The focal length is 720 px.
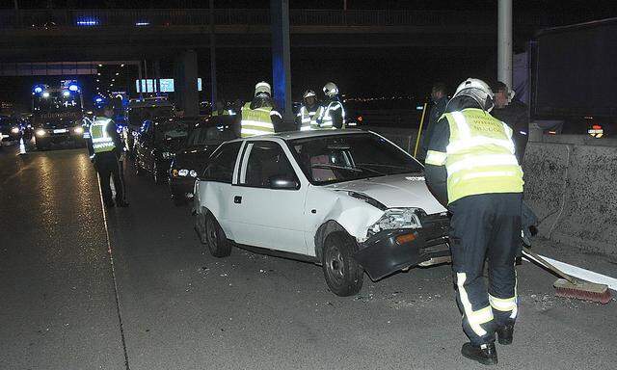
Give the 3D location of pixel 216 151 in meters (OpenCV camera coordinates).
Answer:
(-1.14, -0.41, 8.85)

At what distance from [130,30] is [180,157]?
31.3 m

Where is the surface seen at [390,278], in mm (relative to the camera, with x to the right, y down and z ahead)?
(811, 925, 7035)

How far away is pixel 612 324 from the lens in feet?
17.6

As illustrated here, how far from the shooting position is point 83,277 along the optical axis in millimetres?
7660

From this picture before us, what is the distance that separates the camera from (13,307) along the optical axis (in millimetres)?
6578

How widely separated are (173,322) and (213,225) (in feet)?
8.44

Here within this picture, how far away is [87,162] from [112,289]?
58.4ft

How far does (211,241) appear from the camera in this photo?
845 centimetres

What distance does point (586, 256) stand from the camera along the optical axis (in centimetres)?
753

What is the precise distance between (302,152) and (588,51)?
11.4 m

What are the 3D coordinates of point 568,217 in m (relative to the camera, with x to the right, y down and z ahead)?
(2.93, 0.36, 8.05)

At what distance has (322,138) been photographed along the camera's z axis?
7.54 meters

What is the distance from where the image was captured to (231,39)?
145 feet

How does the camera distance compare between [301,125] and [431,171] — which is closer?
[431,171]

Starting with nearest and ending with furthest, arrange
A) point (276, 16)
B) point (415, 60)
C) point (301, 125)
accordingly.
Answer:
point (301, 125), point (276, 16), point (415, 60)

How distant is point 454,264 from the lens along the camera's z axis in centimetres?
466

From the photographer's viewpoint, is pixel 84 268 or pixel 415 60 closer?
pixel 84 268

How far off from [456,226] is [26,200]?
11.8m

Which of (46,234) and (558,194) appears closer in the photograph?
(558,194)

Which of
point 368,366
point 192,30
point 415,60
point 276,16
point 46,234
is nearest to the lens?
point 368,366

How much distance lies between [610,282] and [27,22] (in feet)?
142

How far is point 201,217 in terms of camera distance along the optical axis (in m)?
8.76
